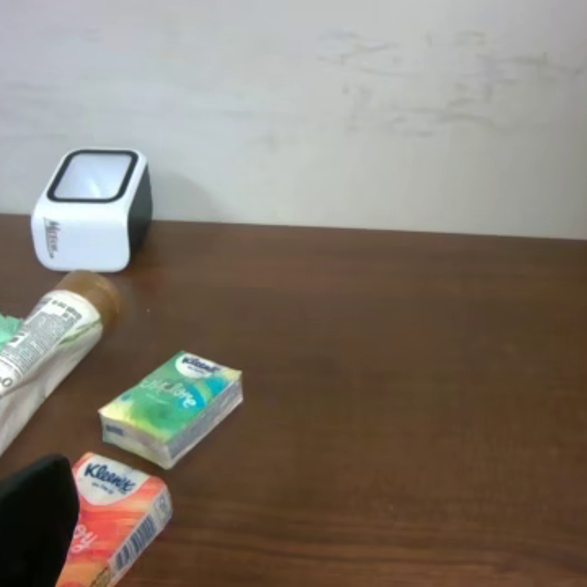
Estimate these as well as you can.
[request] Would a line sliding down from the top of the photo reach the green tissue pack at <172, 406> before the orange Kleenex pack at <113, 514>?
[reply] yes
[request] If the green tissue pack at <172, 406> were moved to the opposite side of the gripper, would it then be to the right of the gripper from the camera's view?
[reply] yes
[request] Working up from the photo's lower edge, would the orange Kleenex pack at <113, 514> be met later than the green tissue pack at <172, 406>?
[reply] no
